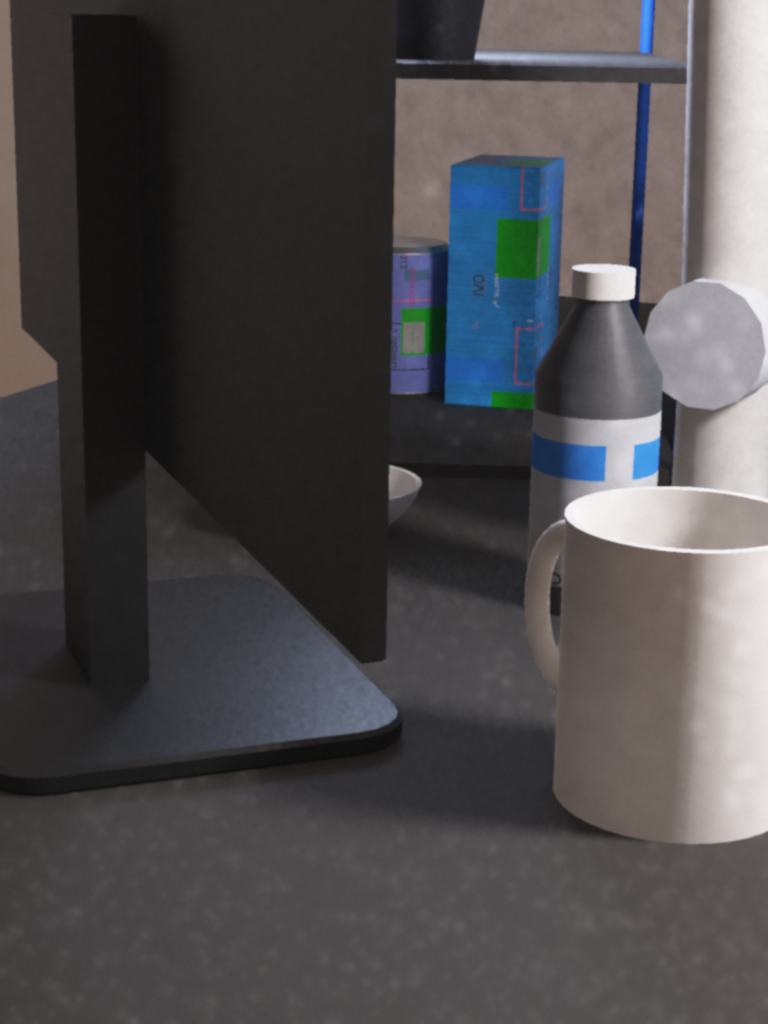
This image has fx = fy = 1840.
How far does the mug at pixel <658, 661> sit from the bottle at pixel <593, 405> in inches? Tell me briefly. Just about 9.7 inches.
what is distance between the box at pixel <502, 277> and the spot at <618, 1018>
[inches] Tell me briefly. Somewhere around 32.0 inches.
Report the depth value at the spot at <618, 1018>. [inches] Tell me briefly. 21.2 inches or so.
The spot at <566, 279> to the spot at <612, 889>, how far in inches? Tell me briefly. Best guess: 160.8 inches.
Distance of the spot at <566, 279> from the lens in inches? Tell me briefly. Somewhere near 181.9 inches.
